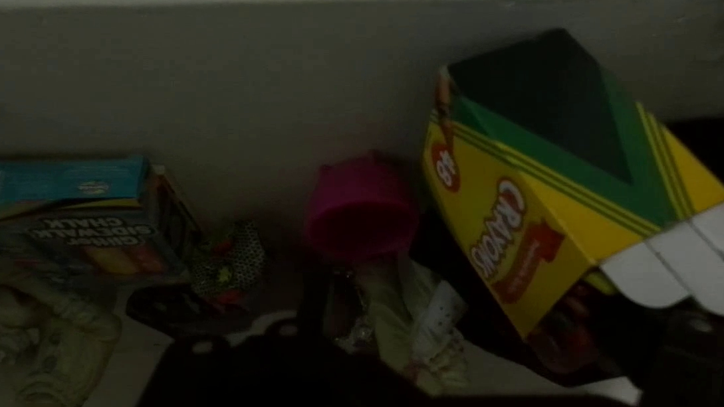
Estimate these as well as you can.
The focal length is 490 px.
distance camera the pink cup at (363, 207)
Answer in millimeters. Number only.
246

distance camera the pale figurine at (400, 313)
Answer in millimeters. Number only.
292

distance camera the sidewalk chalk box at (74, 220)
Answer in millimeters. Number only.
220

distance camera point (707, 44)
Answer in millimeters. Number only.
195

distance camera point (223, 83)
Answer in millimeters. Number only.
195

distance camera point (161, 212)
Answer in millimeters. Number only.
235

